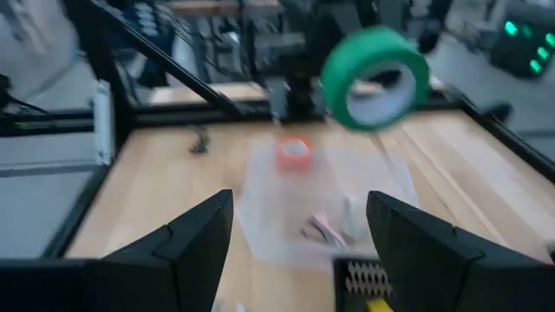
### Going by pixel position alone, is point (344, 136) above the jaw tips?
Yes.

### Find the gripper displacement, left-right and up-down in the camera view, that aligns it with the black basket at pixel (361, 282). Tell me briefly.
That's 0.080 meters to the right and 0.178 meters down.

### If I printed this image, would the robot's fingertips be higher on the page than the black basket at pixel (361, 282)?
Yes.

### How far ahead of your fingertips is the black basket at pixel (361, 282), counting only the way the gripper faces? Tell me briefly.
The black basket at pixel (361, 282) is 0.138 meters ahead.

